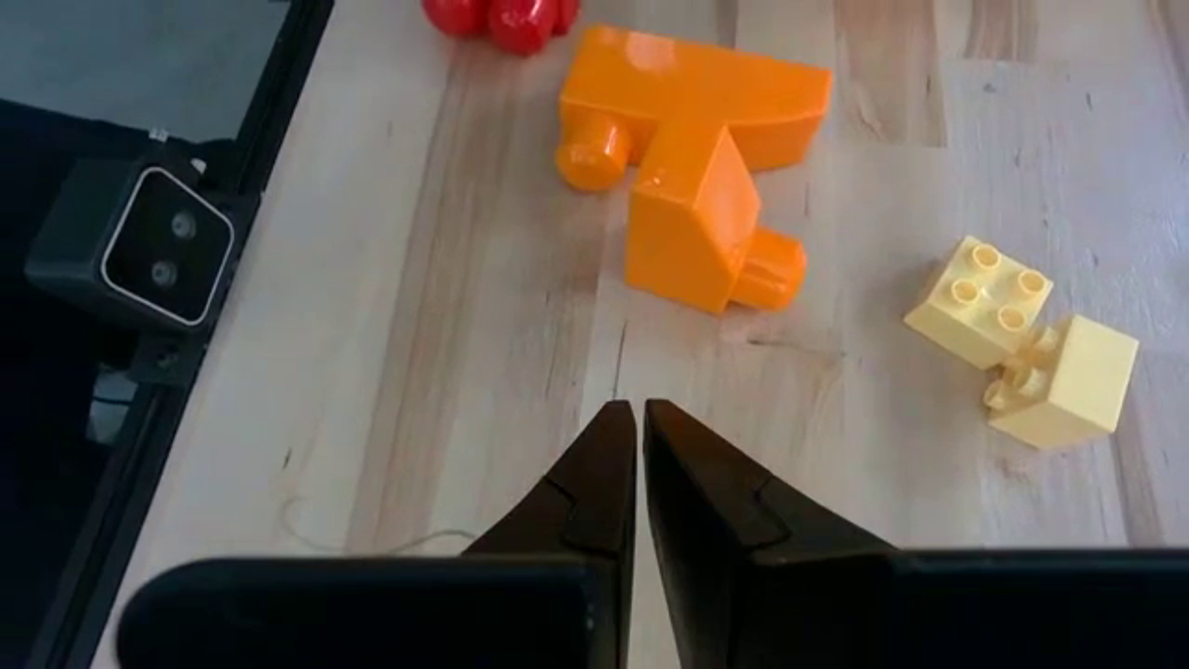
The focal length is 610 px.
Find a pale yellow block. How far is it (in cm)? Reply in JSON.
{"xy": [1054, 400], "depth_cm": 17.3}
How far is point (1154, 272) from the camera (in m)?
0.220
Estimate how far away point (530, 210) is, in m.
0.238
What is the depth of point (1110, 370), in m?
0.176
